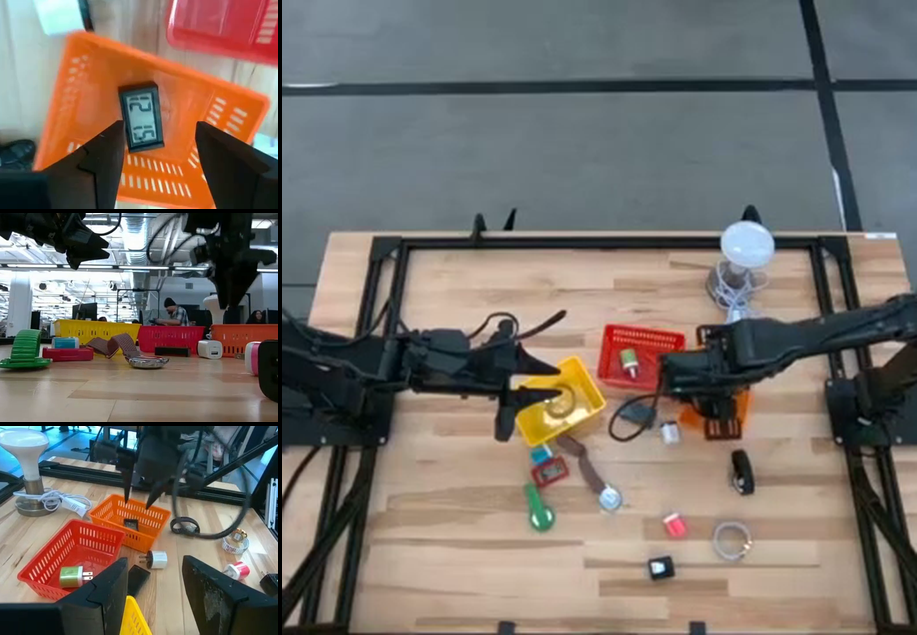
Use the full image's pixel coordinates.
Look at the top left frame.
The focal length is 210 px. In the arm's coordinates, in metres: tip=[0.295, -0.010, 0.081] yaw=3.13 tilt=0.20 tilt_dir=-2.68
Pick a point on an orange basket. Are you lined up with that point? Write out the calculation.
Orange basket: at (83, 87)
Spot straight below the gripper: (139, 92)
Gap right in the image ~ -0.047 m
Gap up in the image ~ 0.003 m
Image right, in the arm's axes = (cos(yaw), sin(yaw)) = (cos(3.13), sin(3.13)) = (-1.000, 0.012)
Image up, in the arm's axes = (-sin(yaw), cos(yaw)) = (-0.012, -1.000)
Move = gap right * image right + gap up * image up = -0.047 * (-1.000, 0.012) + 0.003 * (-0.012, -1.000) = (0.047, -0.004) m
Target = tip + move = (0.295, -0.010) + (0.047, -0.004) = (0.342, -0.014) m
Length of the move = sqrt(0.047**2 + (-0.004)**2) = 0.047 m
Lined up (within 0.02 m)? 0.047 >= 0.02, so no
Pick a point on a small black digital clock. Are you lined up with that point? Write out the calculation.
Small black digital clock: at (143, 126)
Spot straight below the gripper: (139, 92)
Gap right in the image ~ 0.004 m
Gap up in the image ~ -0.032 m
Image right, in the arm's axes = (cos(yaw), sin(yaw)) = (cos(3.13), sin(3.13)) = (-1.000, 0.012)
Image up, in the arm's axes = (-sin(yaw), cos(yaw)) = (-0.012, -1.000)
Move = gap right * image right + gap up * image up = 0.004 * (-1.000, 0.012) + (-0.032) * (-0.012, -1.000) = (-0.004, 0.032) m
Target = tip + move = (0.295, -0.010) + (-0.004, 0.032) = (0.291, 0.022) m
Length of the move = sqrt((-0.004)**2 + 0.032**2) = 0.032 m
Lined up (within 0.02 m)? 0.032 >= 0.02, so no
